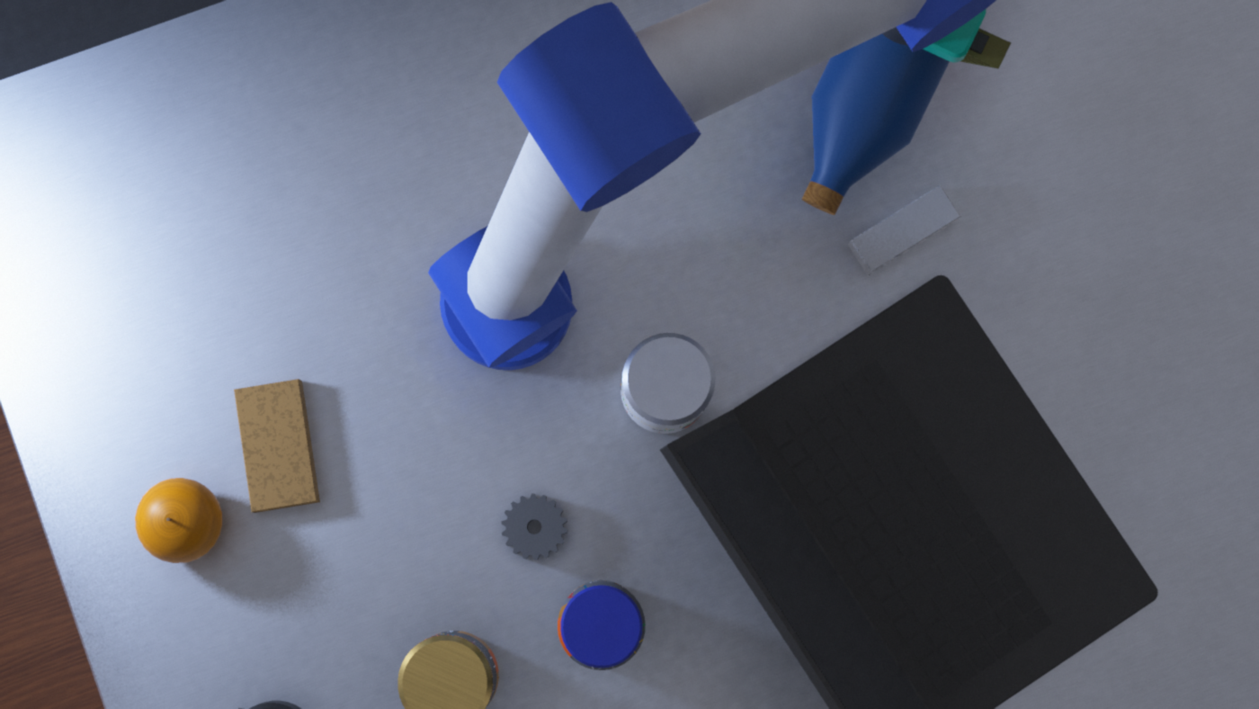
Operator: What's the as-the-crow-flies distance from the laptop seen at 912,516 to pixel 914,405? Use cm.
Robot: Approx. 9 centimetres
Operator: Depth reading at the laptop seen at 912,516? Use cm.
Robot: Approx. 168 centimetres
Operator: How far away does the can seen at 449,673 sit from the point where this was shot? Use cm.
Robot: Approx. 156 centimetres
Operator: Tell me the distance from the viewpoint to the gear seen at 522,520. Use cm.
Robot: Approx. 166 centimetres
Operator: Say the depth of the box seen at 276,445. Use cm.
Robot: Approx. 167 centimetres
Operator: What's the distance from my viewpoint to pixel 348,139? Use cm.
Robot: Approx. 172 centimetres
